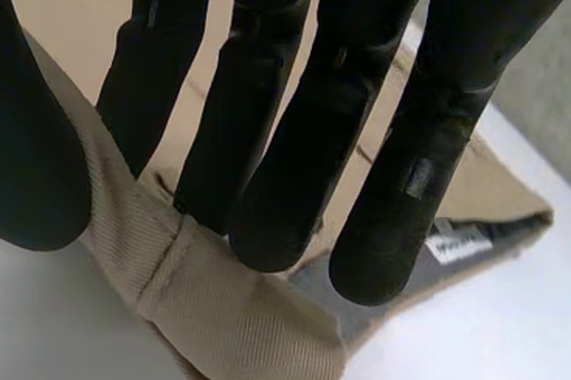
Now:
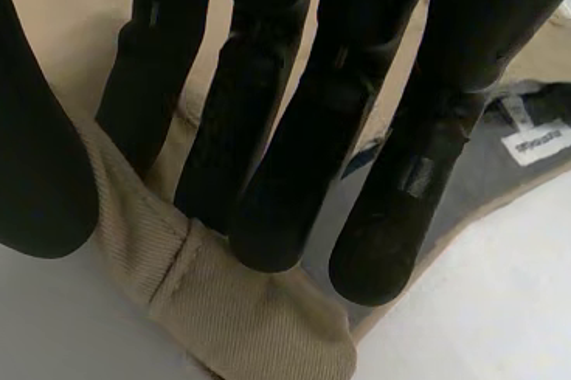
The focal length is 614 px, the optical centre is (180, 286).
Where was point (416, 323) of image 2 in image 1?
out of view
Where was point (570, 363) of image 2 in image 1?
out of view
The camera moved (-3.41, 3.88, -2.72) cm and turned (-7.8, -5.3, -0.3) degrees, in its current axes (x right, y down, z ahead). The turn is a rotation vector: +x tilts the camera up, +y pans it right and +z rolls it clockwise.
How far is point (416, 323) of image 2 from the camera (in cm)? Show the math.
In image 1: out of view, so can't triangulate
Depth: about 20.5 cm
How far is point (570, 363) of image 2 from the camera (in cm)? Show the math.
In image 1: out of view, so can't triangulate
Depth: about 23.3 cm
